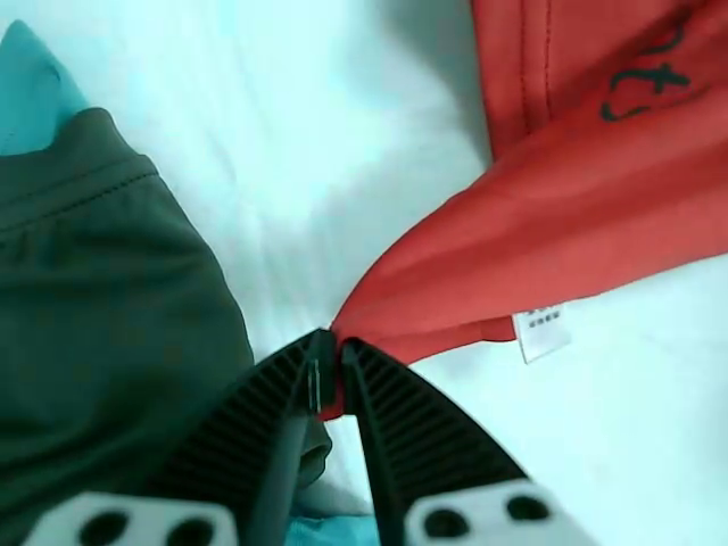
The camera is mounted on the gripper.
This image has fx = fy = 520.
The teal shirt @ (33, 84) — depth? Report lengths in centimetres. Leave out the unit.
16.3

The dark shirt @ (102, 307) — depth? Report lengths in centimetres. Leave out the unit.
15.1

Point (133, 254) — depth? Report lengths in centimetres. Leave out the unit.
15.5

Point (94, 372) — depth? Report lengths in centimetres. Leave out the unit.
14.9

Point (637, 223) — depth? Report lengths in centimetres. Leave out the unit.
14.0

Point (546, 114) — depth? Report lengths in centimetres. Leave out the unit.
14.7

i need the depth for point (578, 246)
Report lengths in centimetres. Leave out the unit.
14.0

